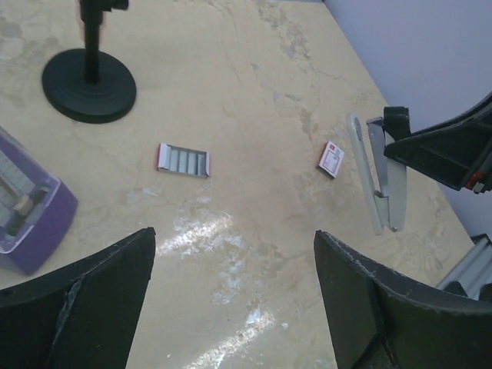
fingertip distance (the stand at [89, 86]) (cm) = 35.5
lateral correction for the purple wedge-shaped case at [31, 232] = left
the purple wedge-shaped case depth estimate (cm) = 26.4
